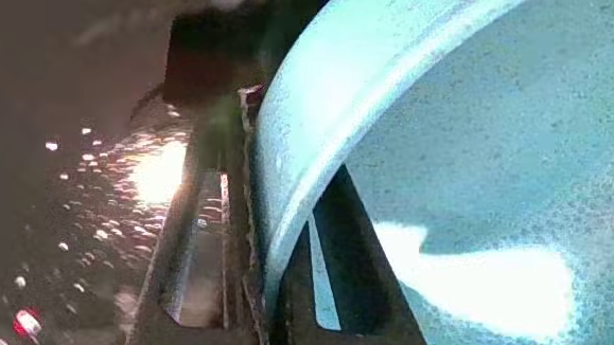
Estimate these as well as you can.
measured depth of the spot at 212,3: 6.8 inches.
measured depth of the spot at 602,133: 6.5 inches.
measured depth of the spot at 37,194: 7.4 inches.
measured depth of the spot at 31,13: 6.7 inches.
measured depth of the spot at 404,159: 6.4 inches.
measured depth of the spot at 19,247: 7.6 inches.
